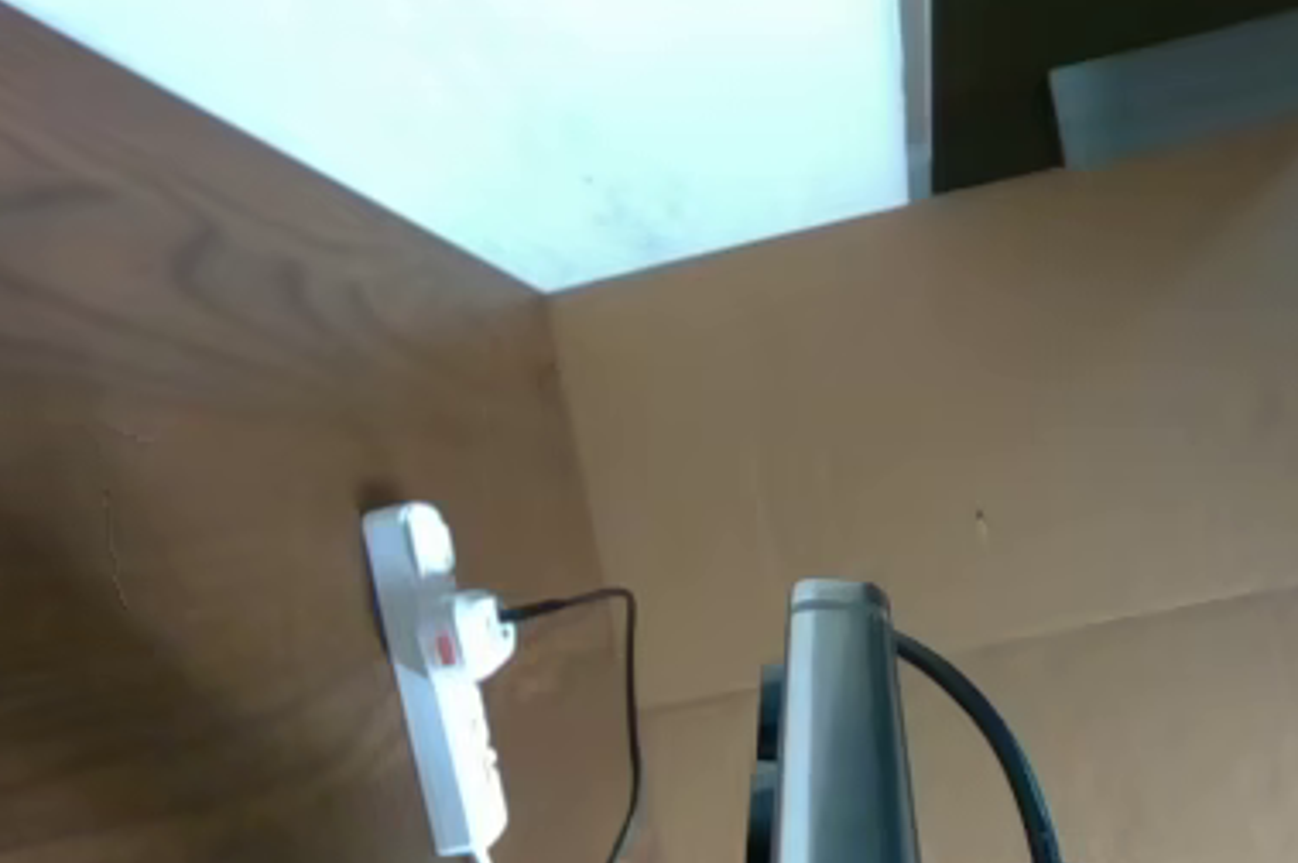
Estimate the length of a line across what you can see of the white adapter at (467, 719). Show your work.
Actual size ≈ 20.7 cm
Endpoints: (418, 504), (496, 841)
Apparent size = √((496 - 418)² + (841 - 504)²) = 346 px
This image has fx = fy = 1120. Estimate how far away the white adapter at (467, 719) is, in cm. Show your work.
Depth = focal length × actual size / apparent size = 1120 × 20.7 / 346 = 67.0 cm
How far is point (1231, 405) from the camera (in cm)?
97.6
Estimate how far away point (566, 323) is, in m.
1.06
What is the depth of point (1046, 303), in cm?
99.6
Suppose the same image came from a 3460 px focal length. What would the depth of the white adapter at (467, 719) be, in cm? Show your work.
Depth = focal length × actual size / apparent size = 3460 × 20.7 / 346 = 207.0 cm
